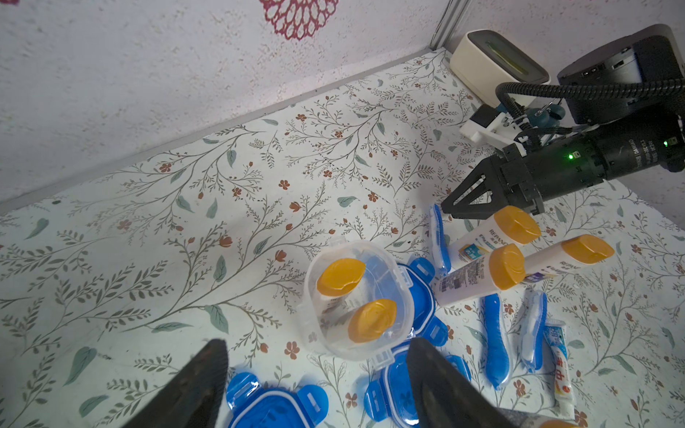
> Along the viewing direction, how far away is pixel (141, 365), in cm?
23.1
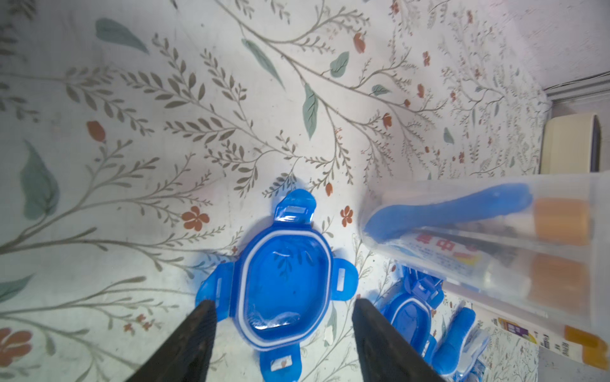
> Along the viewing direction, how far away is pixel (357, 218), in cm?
19.4
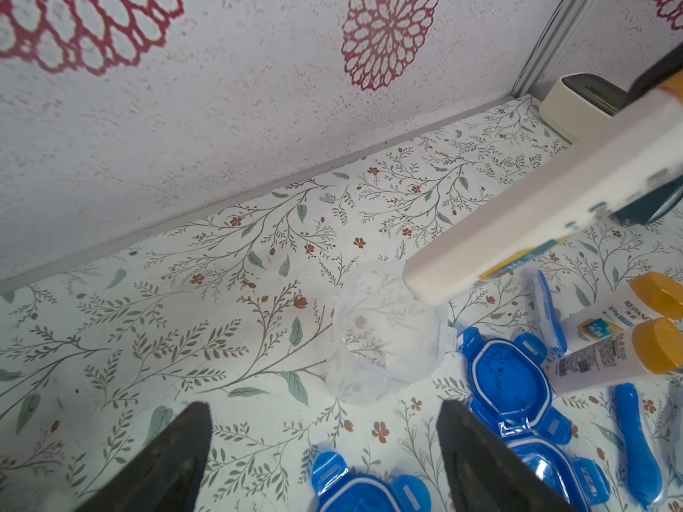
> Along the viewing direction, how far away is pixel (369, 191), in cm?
44.6
